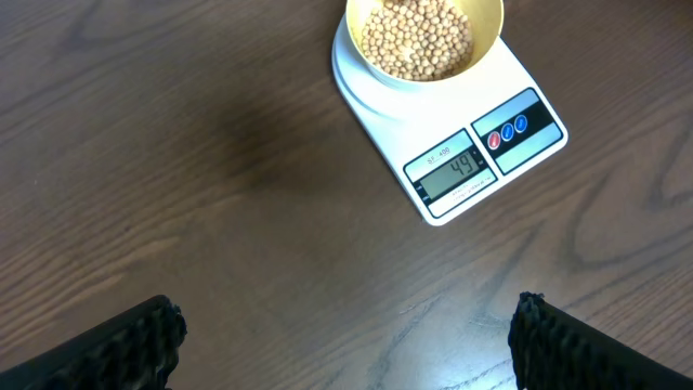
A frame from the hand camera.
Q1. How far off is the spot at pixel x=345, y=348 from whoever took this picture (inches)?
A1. It's about 12.0 in away.

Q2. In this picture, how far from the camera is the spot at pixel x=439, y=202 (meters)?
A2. Roughly 0.308 m from the viewpoint.

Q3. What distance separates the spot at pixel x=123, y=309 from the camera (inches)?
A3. Estimated at 12.6 in.

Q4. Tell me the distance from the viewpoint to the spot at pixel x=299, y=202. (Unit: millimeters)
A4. Around 330 mm.

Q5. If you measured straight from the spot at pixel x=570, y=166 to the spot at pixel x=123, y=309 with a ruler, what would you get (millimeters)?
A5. approx 433 mm

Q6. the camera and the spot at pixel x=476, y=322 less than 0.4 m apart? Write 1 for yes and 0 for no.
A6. 1

